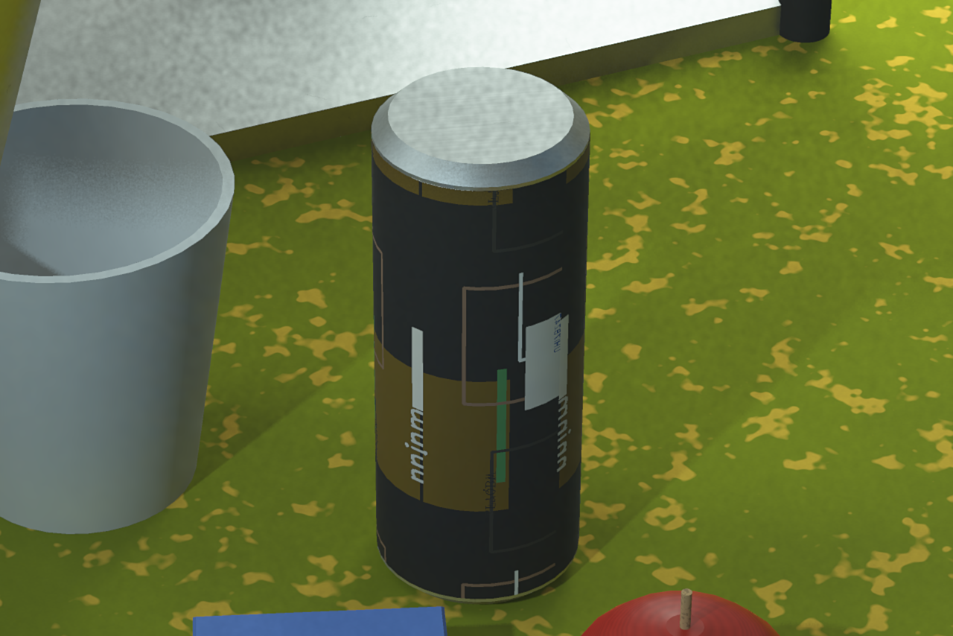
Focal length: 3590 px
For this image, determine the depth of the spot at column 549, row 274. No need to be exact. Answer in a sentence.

The depth of the spot at column 549, row 274 is 34 inches.

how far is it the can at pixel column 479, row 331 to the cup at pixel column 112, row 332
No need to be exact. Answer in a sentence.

The can at pixel column 479, row 331 and the cup at pixel column 112, row 332 sit about 4 inches from each other.

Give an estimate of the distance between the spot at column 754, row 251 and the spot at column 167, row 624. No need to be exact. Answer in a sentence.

The spot at column 754, row 251 and the spot at column 167, row 624 sit about 9 inches from each other.

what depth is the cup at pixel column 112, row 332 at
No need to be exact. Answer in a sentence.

The image puts the cup at pixel column 112, row 332 at a depth of 36 inches.

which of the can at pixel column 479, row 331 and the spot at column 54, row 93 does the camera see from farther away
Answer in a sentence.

Of the can at pixel column 479, row 331 and the spot at column 54, row 93, the one farther from the camera is the spot at column 54, row 93.

